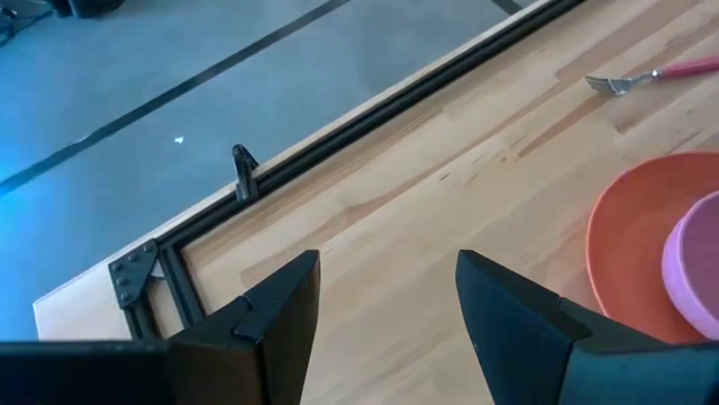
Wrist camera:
What depth does the camera see point <492, 73> at in metres? Leave out the unit. -> 0.49
From the camera's viewpoint, is point <82, 131> closer in than point <595, 70>? (Y/N) -> N.
For this image, determine the depth of point <48, 146>. Use metres. Leave out the unit. -> 1.86
